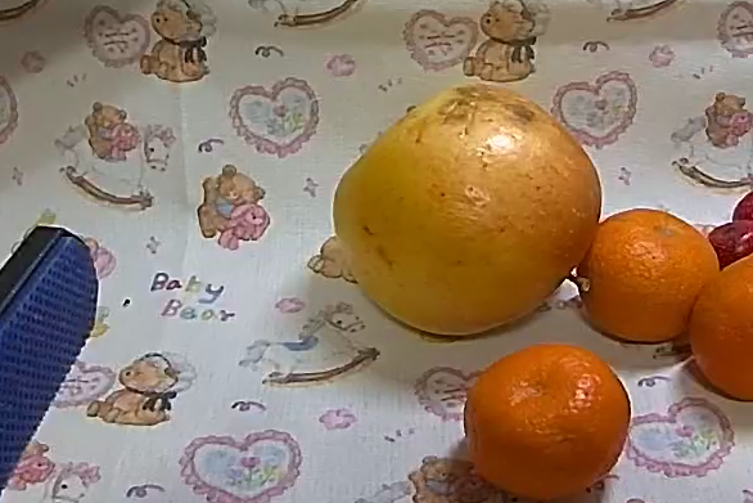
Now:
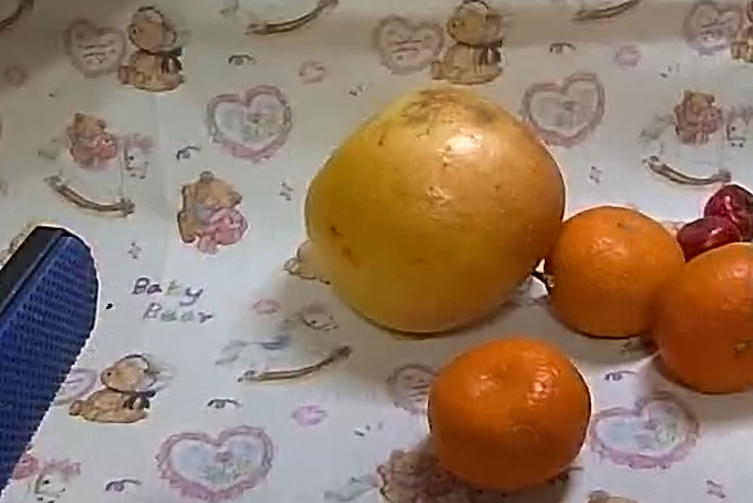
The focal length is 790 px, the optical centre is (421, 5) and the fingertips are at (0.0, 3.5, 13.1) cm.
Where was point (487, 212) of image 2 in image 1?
[527, 214]
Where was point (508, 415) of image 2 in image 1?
[550, 423]
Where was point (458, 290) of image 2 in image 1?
[496, 293]
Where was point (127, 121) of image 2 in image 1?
[149, 112]
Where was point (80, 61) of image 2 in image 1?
[101, 49]
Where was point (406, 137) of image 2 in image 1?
[444, 135]
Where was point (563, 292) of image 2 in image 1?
[597, 296]
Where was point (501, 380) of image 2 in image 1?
[542, 387]
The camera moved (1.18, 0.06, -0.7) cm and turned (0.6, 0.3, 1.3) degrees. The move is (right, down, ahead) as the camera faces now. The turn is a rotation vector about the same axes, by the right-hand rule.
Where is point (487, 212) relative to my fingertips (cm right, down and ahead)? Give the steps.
Match in image 1: (527, 214)
Lens distortion: small
Corrected for the turn = (527, 214) rotated by (-0.6, -0.3, -1.3) degrees = (528, 220)
Shift in x = 528 − 487 = 41 px
Pixels from centre = 528 − 421 = 107 px
Depth = (focal length × move right − pixels from centre × move ahead) ÷ shift = (790 × 1.18 − 107 × (-0.7)) ÷ 41 = (932.2 − (-74.9)) ÷ 41 = 1007.1 ÷ 41 = 24.6 cm
Right of the camera ≈ 2.1 cm
Down from the camera ≈ 6.6 cm
From the fingertips = (right, down, depth) − fingertips = (2.1, 6.6, 24.6) − (0.0, 3.5, 13.1) = (2.1, 3.1, 11.5) cm
Between the fingers? no
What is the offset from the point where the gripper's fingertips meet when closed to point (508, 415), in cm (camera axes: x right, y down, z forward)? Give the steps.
Match in image 1: (550, 423)
Lens distortion: too large to triangulate
Depth by eye ≈ 18.6 cm
Right of the camera ≈ 2.3 cm
Down from the camera ≈ 10.7 cm
From the fingertips = (right, down, depth) − fingertips = (2.3, 10.7, 18.6) − (0.0, 3.5, 13.1) = (2.3, 7.2, 5.5) cm
Between the fingers? no
